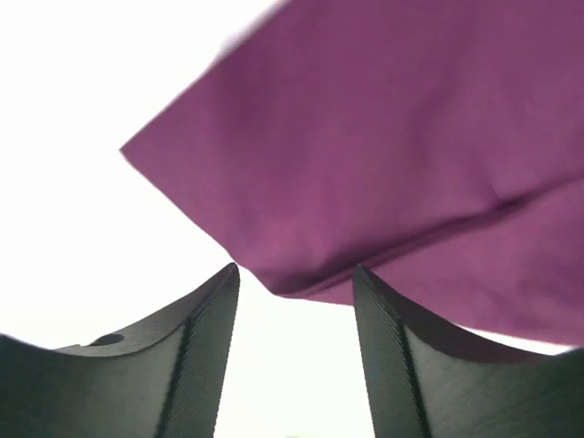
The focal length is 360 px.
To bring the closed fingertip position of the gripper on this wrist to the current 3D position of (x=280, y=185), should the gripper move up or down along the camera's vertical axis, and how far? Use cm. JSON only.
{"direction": "up", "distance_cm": 4.2}

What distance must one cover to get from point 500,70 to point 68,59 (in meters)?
0.213

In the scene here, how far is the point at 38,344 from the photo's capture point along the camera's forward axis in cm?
27.7

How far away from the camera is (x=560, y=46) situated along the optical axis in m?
0.173

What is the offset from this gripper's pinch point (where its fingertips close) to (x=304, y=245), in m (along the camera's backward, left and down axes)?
(-0.087, -0.005, -0.005)

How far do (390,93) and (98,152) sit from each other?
0.161 meters

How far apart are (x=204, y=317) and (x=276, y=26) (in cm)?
13.7

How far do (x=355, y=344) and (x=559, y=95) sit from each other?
0.724 ft

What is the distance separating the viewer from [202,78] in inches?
6.95

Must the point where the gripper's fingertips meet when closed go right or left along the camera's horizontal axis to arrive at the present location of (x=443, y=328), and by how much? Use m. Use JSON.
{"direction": "right", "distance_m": 0.035}

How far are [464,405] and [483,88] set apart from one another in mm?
176

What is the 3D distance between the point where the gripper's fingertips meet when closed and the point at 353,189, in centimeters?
8.4

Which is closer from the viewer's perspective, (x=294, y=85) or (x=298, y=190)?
(x=294, y=85)

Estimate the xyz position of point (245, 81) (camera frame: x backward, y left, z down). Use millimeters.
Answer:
(-178, 27, -70)

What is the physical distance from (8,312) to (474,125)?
337mm

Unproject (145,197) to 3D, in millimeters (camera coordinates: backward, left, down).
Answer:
(-212, 91, -14)

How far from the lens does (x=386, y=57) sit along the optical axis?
0.572ft

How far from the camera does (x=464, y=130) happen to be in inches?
7.70

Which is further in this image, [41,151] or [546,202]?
[546,202]

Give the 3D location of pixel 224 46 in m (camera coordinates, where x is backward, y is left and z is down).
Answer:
(-0.169, 0.035, -0.084)

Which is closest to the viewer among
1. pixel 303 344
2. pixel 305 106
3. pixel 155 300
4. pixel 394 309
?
pixel 394 309

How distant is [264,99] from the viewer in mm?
183

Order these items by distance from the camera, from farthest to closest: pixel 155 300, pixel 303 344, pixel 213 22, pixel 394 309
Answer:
pixel 303 344, pixel 155 300, pixel 213 22, pixel 394 309

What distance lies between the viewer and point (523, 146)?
20.1 cm

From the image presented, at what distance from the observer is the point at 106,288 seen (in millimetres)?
249

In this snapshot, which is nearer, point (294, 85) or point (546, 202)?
point (294, 85)

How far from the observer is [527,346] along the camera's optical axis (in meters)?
0.282
